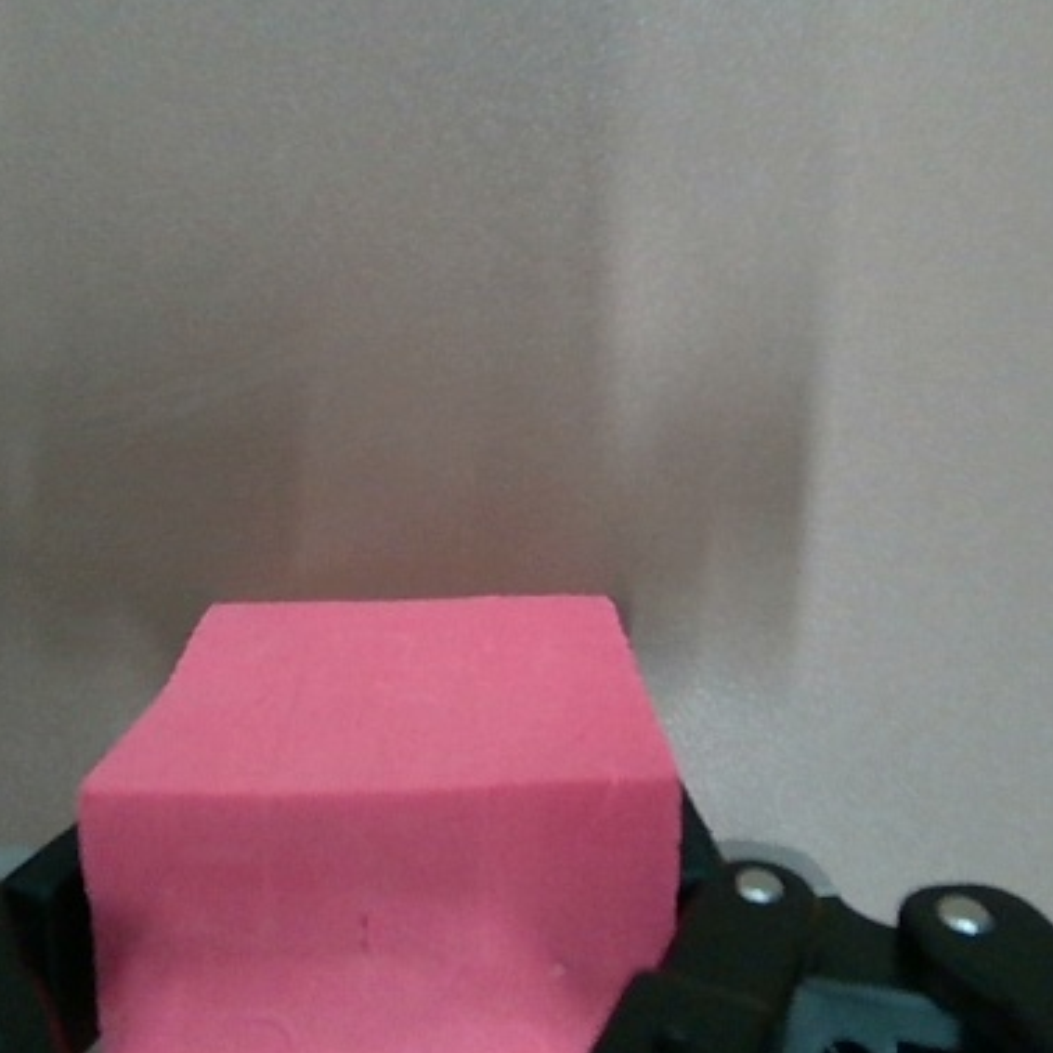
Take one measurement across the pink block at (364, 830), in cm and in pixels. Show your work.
Real size: about 6.1 cm
Edges: (82, 830), (678, 830)
Apparent size = 678 - 82 = 596 px
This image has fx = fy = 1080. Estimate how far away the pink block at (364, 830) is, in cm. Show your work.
Distance from the camera = focal length * real size / apparent size = 1080 * 6.1 / 596 = 11.1 cm
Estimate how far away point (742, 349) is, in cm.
15.8
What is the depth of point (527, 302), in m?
0.157
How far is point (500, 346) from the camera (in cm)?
15.8
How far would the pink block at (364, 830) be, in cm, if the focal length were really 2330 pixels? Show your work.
Distance from the camera = focal length * real size / apparent size = 2330 * 6.1 / 596 = 23.8 cm
